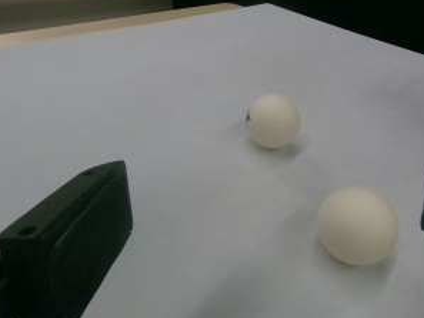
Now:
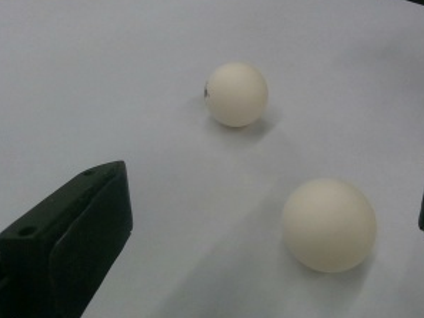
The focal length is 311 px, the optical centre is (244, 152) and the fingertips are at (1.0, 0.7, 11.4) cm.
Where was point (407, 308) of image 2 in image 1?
out of view
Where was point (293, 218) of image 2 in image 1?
[329, 216]
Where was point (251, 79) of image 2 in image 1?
[288, 108]
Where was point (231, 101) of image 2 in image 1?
[271, 125]
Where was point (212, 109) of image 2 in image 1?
[252, 131]
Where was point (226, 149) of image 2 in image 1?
[261, 166]
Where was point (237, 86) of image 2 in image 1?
[276, 112]
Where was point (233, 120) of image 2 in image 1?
[270, 141]
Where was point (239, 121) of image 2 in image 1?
[275, 143]
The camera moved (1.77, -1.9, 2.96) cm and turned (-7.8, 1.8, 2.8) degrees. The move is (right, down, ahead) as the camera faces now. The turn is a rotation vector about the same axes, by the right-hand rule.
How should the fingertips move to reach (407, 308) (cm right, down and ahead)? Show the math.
Match in image 1: out of view, so can't triangulate
Depth ≈ 13.3 cm
Right of the camera ≈ 7.1 cm
Down from the camera ≈ 6.8 cm
From the fingertips = (right, down, depth) - fingertips = (7.1, 6.8, 13.3) - (1.0, 0.7, 11.4) = (6.1, 6.1, 1.9) cm
Is that point where the fingertips would close? no
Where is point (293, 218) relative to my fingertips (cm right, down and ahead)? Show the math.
Match in image 1: (329, 216)
Lens distortion: small
With the camera's turn undone = (329, 216) rotated by (7.8, -1.8, -2.8) degrees = (319, 169)
Shift in y = 169 - 218 = -49 px
Pixels from centre = 169 - 152 = 17 px
Depth = (focal length * move down - pixels from centre * move ahead) / shift = (311 * (-1.9) - 17 * 2.96) / (-49) = (-590.9 - 50.32) / (-49) = -641.22 / (-49) = 13.1 cm
Right of the camera = (x - centre x) * depth / focal length = (293 - 244) * 13.1 / 311 = 2.1 cm
Down from the camera = (y - centre y) * depth / focal length = (218 - 152) * 13.1 / 311 = 2.8 cm
From the fingertips = (right, down, depth) - fingertips = (2.1, 2.8, 13.1) - (1.0, 0.7, 11.4) = (1.1, 2.1, 1.7) cm
Is that point where the fingertips would close? no
